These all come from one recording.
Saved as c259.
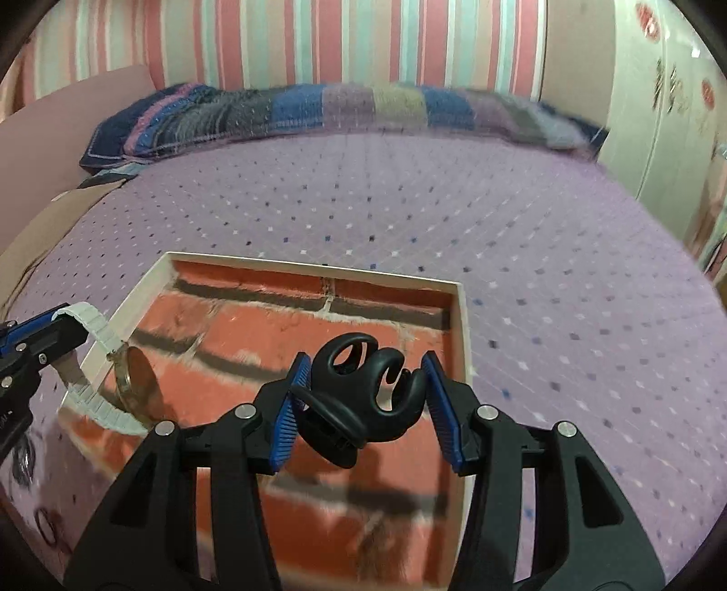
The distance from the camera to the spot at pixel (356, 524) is 5 in.
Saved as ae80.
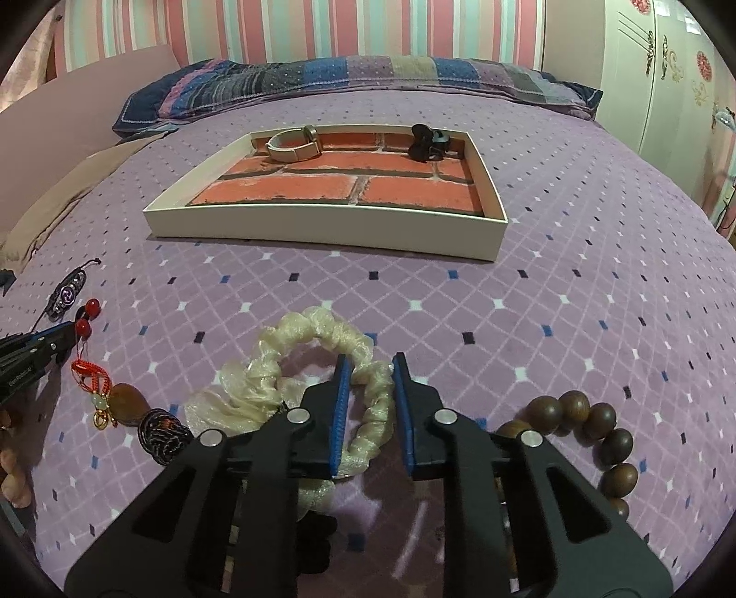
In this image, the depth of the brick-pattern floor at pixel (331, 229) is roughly 8 in.
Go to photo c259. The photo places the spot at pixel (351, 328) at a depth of 10 in.
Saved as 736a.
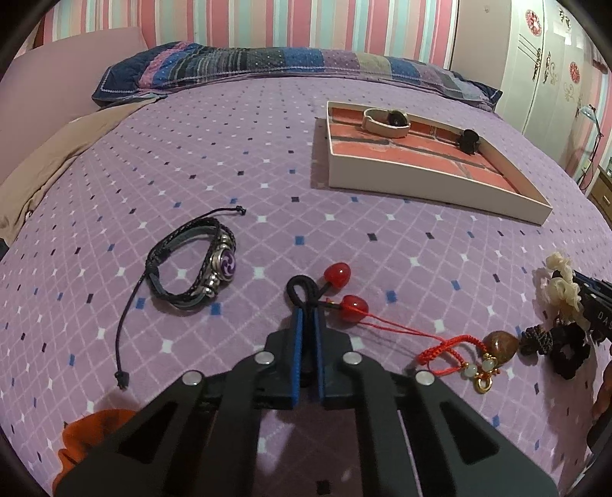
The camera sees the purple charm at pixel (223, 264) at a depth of 5 in.
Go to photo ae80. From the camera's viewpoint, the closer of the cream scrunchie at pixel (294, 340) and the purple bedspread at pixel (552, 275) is the cream scrunchie.
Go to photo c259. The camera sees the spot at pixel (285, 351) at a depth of 9 in.
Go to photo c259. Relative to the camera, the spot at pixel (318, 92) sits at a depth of 30 in.
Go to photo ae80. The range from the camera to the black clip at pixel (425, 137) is 12 in.
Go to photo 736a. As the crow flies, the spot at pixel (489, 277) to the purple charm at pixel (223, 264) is 8 in.
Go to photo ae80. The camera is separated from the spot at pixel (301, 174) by 12 in.
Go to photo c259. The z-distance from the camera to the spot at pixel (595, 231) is 15 in.
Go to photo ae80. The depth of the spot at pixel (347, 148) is 14 in.
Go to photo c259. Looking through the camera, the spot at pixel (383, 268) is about 12 in away.
